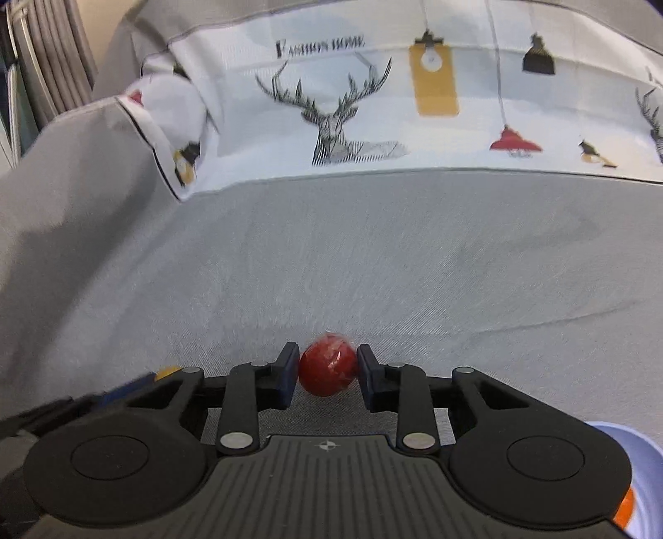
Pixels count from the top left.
Between the spot at column 525, row 356 and the spot at column 259, row 472, the one closer to the camera is the spot at column 259, row 472.
In camera coordinates, the round red fruit @ column 328, row 370 has a depth of 13.7 centimetres.
In camera coordinates, the spot at column 366, row 361 has a depth of 11.5 centimetres.
When the spot at column 289, row 123 and the spot at column 243, row 506 are compared by distance to the camera, the closer is the spot at column 243, row 506.
The photo places the spot at column 80, row 316 at a depth of 23.2 centimetres.
The camera is separated from the spot at column 139, row 120 by 28.7 centimetres.
